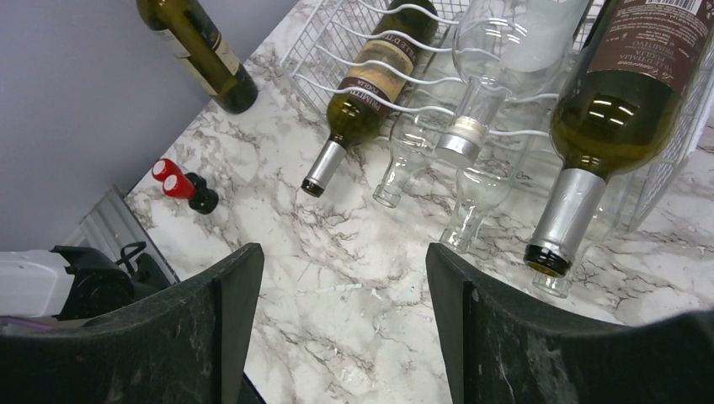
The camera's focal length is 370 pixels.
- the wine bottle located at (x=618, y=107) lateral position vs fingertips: right: 16.8 centimetres
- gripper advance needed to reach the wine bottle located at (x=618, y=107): 11.1 centimetres
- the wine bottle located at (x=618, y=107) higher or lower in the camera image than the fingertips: higher
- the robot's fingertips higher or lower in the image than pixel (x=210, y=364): higher
